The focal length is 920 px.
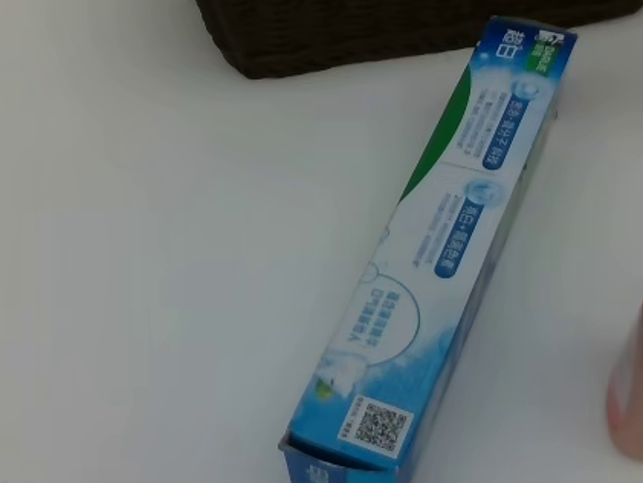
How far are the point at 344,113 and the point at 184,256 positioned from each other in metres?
0.118

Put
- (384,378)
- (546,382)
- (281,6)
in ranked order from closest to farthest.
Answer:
(384,378), (546,382), (281,6)

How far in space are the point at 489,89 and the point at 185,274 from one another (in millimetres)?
160

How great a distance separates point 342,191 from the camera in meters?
0.453

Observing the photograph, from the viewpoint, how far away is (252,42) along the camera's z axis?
47.7 cm

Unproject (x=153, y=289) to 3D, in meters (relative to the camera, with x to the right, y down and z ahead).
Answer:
(-0.077, 0.022, 0.422)

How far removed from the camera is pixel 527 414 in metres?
0.374

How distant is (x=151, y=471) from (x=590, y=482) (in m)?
0.172

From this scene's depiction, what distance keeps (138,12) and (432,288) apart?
0.287 metres

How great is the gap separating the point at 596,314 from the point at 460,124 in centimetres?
10.1

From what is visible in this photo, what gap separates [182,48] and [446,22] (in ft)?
0.478

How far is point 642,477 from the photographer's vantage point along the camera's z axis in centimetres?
35.6

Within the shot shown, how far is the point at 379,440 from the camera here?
0.307m

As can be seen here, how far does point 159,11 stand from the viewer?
0.542 metres

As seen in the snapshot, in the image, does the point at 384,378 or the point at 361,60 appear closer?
the point at 384,378

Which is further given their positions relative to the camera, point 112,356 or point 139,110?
point 139,110

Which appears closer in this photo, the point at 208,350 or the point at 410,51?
the point at 208,350

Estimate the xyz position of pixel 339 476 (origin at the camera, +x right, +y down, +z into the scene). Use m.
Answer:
(0.006, 0.080, 0.311)

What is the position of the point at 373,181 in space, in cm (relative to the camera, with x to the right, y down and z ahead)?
(2.6, -3.0, 45.6)

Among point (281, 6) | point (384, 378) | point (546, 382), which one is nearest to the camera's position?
point (384, 378)

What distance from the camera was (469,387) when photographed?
1.256 feet

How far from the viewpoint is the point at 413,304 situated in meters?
0.341

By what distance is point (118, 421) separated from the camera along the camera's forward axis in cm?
38.2
